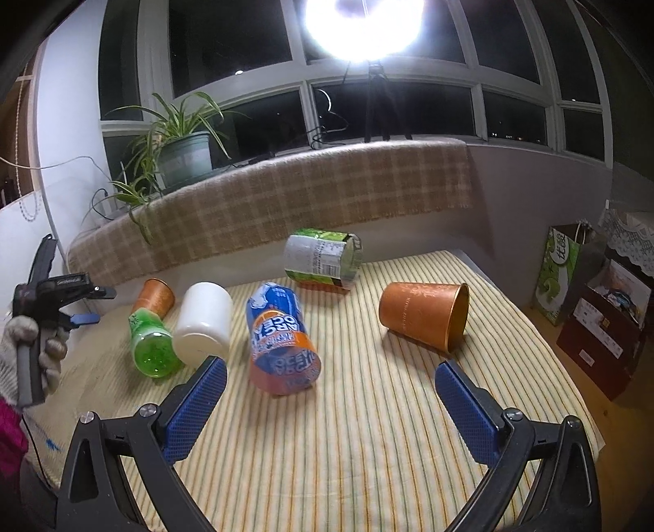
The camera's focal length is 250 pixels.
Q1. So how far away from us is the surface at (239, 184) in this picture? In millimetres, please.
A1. Approximately 370 mm.

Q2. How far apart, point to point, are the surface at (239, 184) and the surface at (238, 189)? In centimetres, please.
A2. Approximately 0.8 cm.

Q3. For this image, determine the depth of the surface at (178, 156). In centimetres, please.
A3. Approximately 42.7 cm.

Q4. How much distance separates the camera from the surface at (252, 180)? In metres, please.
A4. Approximately 0.369 m.

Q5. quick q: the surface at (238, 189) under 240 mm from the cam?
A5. No.

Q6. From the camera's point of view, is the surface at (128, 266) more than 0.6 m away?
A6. No.

